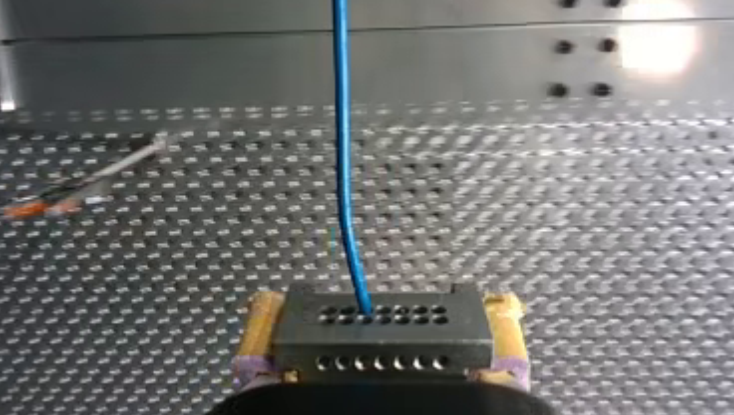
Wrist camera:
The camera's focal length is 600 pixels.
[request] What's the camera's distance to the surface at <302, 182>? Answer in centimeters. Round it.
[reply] About 47 centimeters
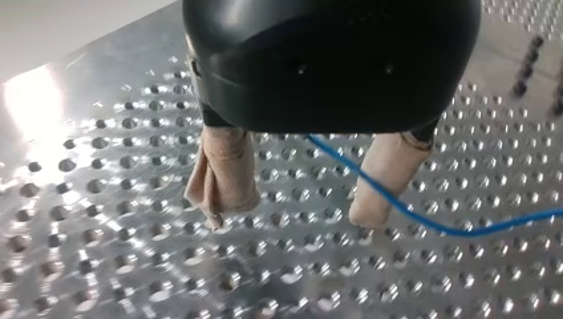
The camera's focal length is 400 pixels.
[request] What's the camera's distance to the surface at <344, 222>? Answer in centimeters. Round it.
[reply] About 20 centimeters
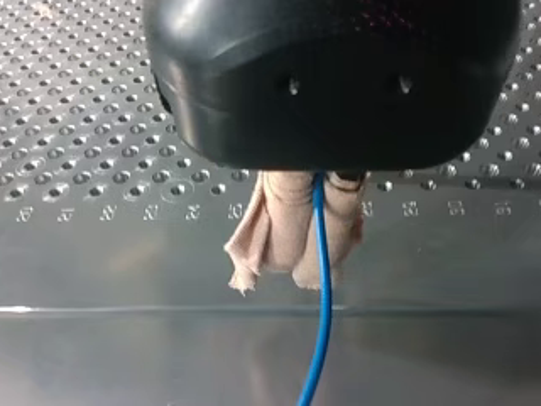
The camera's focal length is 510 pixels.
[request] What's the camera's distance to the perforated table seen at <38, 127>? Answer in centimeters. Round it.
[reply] About 30 centimeters
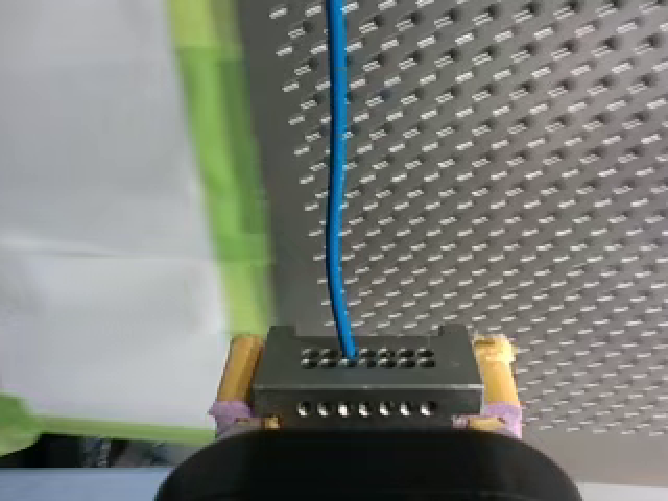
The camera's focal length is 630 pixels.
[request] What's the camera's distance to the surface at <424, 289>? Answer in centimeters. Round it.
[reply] About 43 centimeters
